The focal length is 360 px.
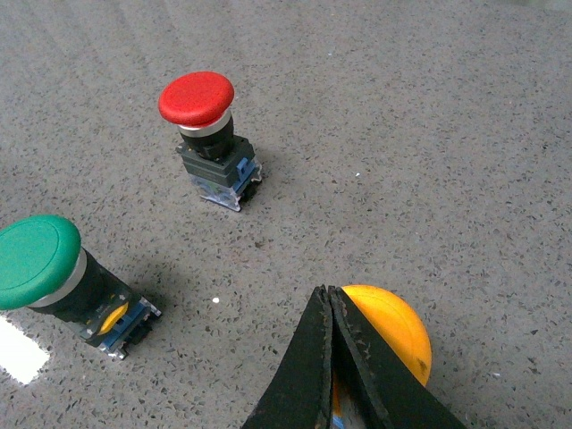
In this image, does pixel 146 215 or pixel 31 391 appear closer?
pixel 31 391

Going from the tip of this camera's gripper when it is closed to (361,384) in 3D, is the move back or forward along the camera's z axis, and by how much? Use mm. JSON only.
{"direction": "back", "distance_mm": 33}

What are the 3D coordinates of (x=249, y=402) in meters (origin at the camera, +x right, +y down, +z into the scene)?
(-0.017, 0.083, 0.160)

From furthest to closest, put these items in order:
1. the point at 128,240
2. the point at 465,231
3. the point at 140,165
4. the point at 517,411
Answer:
1. the point at 140,165
2. the point at 128,240
3. the point at 465,231
4. the point at 517,411

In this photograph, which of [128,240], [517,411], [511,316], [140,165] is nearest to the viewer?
[517,411]

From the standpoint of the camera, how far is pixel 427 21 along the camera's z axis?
0.308 m

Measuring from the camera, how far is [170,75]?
0.307 meters

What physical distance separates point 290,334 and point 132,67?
0.282m

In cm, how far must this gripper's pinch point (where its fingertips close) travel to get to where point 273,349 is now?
8.2

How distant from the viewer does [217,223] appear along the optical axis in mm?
215

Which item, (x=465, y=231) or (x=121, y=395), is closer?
(x=121, y=395)

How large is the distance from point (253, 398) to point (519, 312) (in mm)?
132

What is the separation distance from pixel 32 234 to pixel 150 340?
0.077 m

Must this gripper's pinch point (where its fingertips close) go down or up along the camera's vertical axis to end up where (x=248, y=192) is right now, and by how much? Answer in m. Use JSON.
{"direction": "up", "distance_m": 0.039}

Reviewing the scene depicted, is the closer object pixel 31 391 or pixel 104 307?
pixel 104 307

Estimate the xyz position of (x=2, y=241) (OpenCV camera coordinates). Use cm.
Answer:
(-10.9, 0.9, 13.5)

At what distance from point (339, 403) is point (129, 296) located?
0.362 ft

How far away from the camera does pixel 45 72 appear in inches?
13.20

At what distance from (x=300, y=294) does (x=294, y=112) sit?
0.463 ft

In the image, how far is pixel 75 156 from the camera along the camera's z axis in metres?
0.265

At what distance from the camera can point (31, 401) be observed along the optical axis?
170mm

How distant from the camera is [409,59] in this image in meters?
0.282

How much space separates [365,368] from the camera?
6.8 centimetres

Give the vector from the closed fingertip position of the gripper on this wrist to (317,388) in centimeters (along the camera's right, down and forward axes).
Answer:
(-0.2, 0.8, -3.7)

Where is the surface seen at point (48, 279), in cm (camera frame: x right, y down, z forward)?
(-8.5, 2.2, 12.6)

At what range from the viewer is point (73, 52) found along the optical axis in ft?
1.147

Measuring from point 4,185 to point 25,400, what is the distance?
16.1 centimetres
